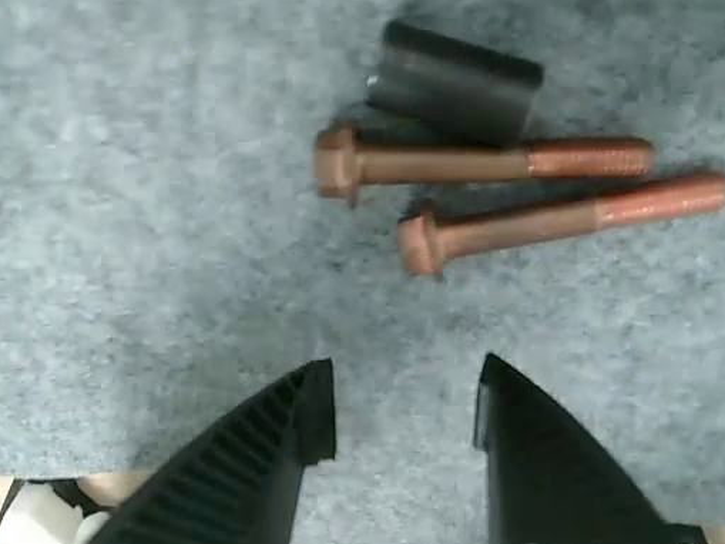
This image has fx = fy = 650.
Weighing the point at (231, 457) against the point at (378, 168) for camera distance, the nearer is the point at (231, 457).
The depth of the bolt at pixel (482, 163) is 13.0 cm.
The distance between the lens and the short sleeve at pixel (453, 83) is 12.1 cm.
